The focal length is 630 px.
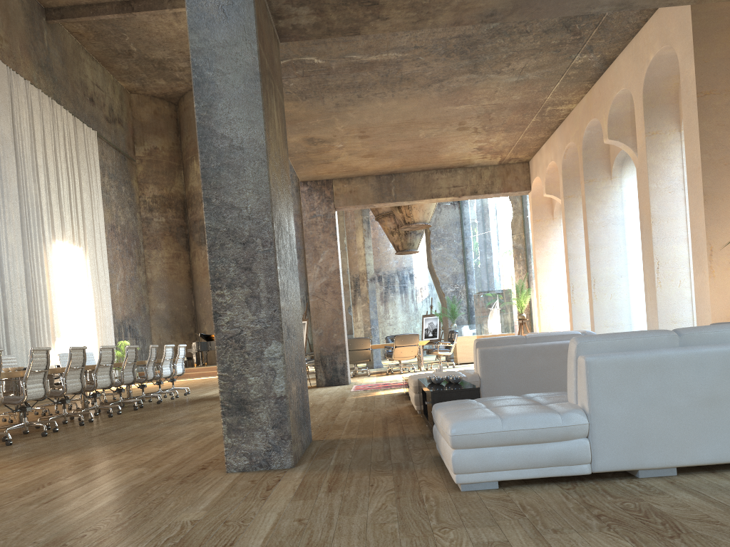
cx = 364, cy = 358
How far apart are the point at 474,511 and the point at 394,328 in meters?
22.5

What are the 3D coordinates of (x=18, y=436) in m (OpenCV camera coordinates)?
(-4.07, 0.92, 7.37)

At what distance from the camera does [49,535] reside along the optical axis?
9.50ft

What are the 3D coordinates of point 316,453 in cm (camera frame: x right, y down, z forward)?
(-35, 69, 455)

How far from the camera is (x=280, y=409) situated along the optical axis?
13.3 feet

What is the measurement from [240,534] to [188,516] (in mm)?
491

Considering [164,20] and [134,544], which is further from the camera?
[164,20]

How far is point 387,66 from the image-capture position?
7053 mm

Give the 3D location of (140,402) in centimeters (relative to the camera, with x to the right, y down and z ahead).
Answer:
(-400, 78, 1114)

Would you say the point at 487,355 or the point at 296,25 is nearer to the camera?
the point at 296,25

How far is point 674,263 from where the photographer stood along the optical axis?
6777 mm

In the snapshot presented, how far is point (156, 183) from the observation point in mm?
25781

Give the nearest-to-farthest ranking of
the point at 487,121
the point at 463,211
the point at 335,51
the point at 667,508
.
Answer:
1. the point at 667,508
2. the point at 335,51
3. the point at 487,121
4. the point at 463,211

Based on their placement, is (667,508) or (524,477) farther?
(524,477)

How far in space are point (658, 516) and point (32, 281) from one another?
17.5 meters

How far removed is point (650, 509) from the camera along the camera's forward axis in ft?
8.41

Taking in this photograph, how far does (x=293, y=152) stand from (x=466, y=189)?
3.48 metres

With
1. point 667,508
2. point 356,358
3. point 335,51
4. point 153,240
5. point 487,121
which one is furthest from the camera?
point 153,240

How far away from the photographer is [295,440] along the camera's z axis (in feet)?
13.9

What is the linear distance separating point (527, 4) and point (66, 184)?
57.9 ft

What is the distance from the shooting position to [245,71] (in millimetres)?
4000

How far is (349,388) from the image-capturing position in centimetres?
1080

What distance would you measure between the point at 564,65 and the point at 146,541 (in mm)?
7149
